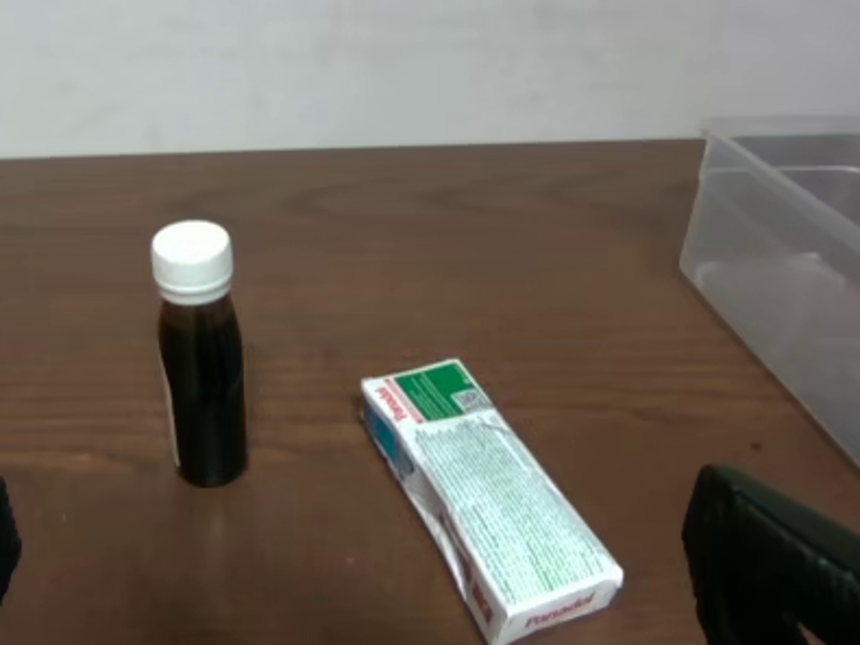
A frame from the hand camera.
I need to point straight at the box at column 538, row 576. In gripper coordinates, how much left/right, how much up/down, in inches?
2.8in to the right, 5.2in down

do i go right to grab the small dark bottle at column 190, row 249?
nope

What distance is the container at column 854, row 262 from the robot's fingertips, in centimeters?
approx. 31.7cm

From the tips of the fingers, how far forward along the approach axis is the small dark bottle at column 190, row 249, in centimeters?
approx. 16.2cm

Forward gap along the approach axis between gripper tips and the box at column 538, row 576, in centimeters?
approx. 9.7cm

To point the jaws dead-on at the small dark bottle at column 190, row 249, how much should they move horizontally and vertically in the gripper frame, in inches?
2.0in to the left, 1.6in down

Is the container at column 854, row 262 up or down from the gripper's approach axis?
down

